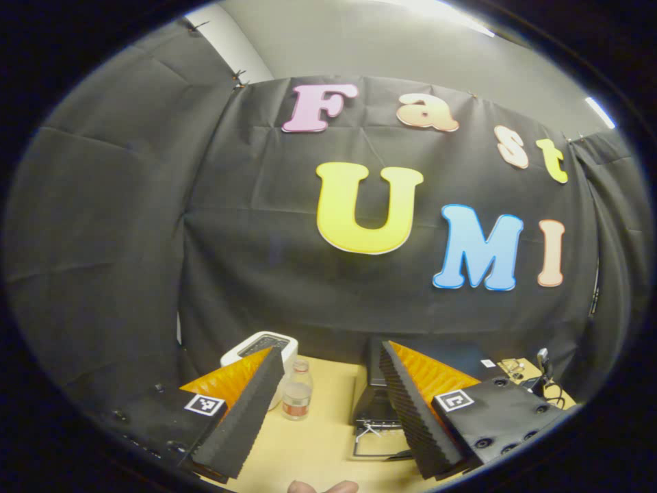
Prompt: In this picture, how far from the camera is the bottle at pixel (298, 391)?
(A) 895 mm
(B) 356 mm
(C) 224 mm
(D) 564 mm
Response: B

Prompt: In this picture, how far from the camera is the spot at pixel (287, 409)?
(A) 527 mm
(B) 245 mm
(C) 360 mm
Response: C

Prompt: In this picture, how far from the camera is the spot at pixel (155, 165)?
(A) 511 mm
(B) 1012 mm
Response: A

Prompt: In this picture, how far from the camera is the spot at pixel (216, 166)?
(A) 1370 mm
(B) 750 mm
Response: B

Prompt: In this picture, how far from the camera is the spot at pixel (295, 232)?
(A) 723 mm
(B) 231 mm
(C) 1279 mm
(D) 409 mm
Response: A

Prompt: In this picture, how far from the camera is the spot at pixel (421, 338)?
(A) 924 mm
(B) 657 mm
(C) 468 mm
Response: B

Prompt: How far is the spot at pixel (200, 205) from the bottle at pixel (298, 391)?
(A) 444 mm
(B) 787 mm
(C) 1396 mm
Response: B

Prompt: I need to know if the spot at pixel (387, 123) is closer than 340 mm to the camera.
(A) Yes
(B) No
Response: B

